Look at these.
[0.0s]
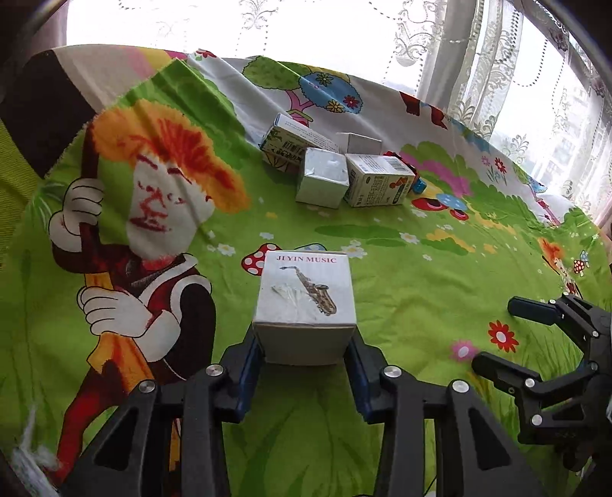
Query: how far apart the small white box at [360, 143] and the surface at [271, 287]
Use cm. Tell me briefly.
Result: My estimate is 19.6 cm.
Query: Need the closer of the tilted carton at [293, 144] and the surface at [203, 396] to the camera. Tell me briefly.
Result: Going with the surface at [203, 396].
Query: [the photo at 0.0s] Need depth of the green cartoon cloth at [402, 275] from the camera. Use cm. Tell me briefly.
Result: The depth is 16.9 cm.
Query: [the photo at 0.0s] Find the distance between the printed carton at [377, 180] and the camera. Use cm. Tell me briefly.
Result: Roughly 20.1 cm.
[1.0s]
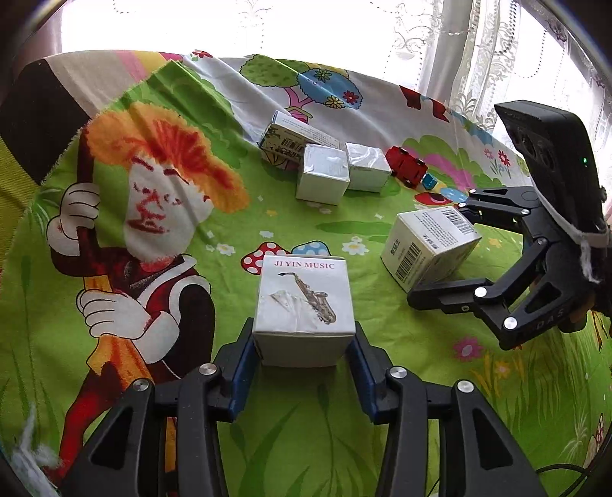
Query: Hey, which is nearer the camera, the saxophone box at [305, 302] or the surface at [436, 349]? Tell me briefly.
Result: The saxophone box at [305, 302] sits closer.
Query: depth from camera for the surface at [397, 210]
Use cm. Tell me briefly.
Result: Roughly 21.7 cm from the viewpoint.
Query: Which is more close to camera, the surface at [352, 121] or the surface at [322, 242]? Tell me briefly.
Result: The surface at [322, 242] is closest.
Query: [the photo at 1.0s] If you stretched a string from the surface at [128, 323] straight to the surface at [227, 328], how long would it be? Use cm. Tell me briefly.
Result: Roughly 5.7 cm in a straight line.
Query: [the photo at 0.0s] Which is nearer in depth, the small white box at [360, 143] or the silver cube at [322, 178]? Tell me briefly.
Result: The silver cube, it seems.
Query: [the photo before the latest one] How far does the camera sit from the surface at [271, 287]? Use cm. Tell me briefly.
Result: 9.8 cm, roughly.
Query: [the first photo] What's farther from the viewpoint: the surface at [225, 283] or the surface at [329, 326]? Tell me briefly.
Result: The more distant is the surface at [225, 283].
